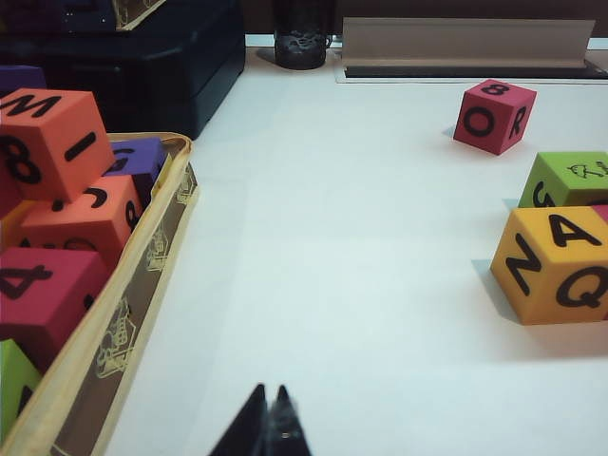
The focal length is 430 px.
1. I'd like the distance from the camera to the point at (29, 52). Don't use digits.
thirty-seven centimetres
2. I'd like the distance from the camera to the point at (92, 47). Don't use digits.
thirty-eight centimetres
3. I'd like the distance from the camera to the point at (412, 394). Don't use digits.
twenty-two centimetres
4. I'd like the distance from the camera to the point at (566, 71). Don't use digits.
sixty-one centimetres
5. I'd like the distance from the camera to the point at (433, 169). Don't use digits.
forty centimetres
